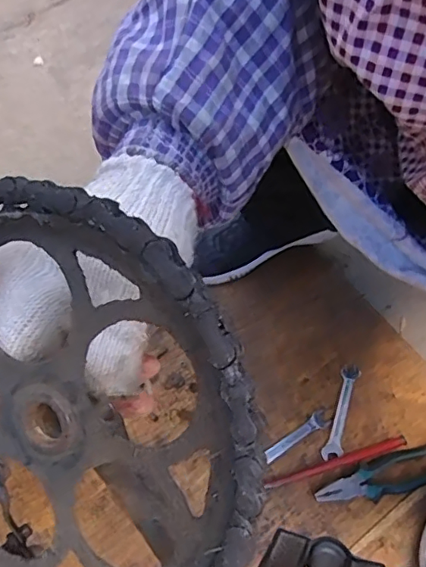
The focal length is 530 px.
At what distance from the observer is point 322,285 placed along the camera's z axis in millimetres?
834

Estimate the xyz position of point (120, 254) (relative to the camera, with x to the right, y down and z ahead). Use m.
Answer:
(-0.032, -0.010, 0.182)

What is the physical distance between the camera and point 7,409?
215 millimetres

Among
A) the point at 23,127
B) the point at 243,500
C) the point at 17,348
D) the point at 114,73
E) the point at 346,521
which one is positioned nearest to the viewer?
the point at 243,500

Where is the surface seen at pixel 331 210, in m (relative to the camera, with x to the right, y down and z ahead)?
(0.094, -0.057, 0.425)

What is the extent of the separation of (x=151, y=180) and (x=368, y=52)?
0.110 meters

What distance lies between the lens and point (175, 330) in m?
0.180

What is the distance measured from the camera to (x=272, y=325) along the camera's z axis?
80.8 centimetres

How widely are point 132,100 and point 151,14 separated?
6.0 centimetres

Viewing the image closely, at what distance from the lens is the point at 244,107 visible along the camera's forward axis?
28.2cm

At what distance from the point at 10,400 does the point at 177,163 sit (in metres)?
0.137

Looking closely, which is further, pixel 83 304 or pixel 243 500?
pixel 83 304

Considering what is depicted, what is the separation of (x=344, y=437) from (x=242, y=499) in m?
0.626

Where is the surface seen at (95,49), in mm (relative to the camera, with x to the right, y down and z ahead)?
(-224, -443, 1047)

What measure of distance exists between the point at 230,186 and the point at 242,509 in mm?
172

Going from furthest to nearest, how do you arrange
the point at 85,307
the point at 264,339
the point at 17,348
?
the point at 264,339, the point at 17,348, the point at 85,307

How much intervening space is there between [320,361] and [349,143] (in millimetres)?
426

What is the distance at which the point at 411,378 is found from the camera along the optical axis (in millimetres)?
785

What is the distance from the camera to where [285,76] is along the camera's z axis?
0.963ft

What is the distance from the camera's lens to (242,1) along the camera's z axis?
0.920 feet

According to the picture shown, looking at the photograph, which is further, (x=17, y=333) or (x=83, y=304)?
(x=17, y=333)

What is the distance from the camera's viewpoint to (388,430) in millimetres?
750
